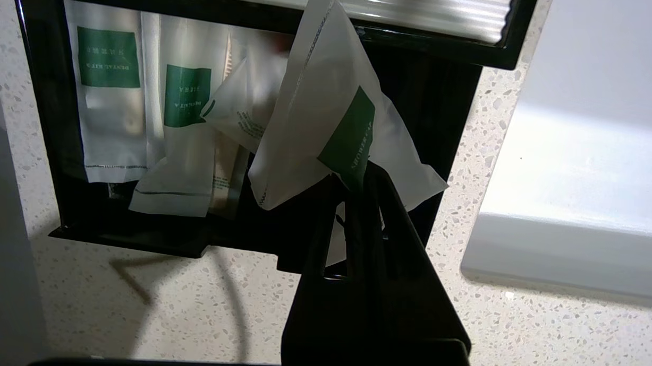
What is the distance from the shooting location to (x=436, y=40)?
0.138 m

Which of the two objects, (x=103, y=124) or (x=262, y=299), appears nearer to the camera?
(x=103, y=124)

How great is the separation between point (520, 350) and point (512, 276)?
7.3 centimetres

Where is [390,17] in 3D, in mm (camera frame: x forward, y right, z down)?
(138, 26, -66)

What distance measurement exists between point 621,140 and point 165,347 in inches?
14.93

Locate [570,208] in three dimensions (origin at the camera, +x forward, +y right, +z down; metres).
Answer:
(0.242, 0.175, 0.018)

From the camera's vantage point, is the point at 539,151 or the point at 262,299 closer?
the point at 539,151

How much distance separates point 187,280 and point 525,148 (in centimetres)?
26.3

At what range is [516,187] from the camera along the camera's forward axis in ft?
0.780

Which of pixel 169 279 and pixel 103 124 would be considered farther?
pixel 169 279

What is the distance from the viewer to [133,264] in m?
0.263

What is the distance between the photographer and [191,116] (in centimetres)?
18.0

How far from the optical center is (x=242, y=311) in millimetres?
274

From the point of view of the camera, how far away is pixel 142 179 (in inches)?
7.50

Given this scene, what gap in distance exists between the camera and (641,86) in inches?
8.53

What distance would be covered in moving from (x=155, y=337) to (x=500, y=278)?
28.2 cm

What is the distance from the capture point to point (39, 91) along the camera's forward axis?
0.553ft

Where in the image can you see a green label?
(353, 140)
